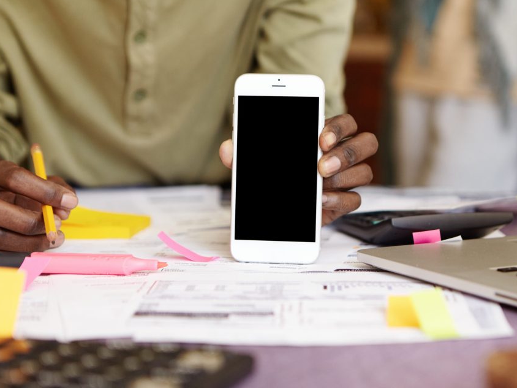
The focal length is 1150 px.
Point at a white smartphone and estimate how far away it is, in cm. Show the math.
Position in the image: (276, 168)
Edges: (274, 261), (279, 75)
Size in pixels = √((279 - 274)² + (261 - 75)²) = 186 px
True size ≈ 13.9 cm
Depth = focal length · true size / size in pixels = 1150 · 13.9 / 186 = 85.9 cm
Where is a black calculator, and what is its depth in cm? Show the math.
Position in the image: (418, 222)
Edges: (334, 227), (512, 220)
Size in pixels = √((512 - 334)² + (227 - 220)²) = 178 px
True size ≈ 14.0 cm
Depth = focal length · true size / size in pixels = 1150 · 14.0 / 178 = 90.4 cm
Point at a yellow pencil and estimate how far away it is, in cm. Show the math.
Position in the image: (45, 207)
Edges: (35, 143), (52, 243)
Size in pixels = √((52 - 35)² + (243 - 143)²) = 101 px
True size ≈ 7.6 cm
Depth = focal length · true size / size in pixels = 1150 · 7.6 / 101 = 86.5 cm
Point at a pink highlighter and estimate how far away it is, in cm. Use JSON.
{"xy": [78, 263], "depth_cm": 81.1}
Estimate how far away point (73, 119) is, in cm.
121.5
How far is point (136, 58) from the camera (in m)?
1.152
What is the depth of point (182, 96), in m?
1.206
